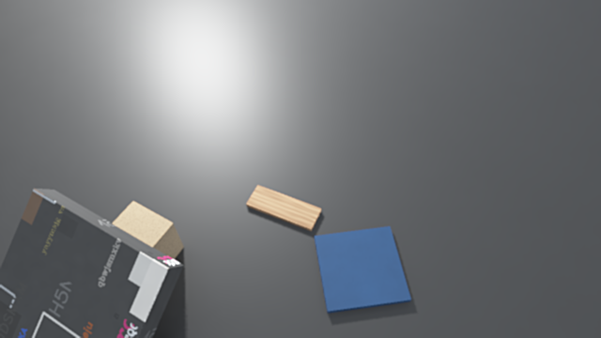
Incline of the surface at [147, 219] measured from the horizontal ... 0°
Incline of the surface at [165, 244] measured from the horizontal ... 90°
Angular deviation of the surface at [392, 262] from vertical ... 90°
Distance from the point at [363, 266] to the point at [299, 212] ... 3.8 inches
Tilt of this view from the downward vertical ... 37°
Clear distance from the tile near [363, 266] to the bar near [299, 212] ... 0.4 inches
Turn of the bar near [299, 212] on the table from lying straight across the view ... 24°
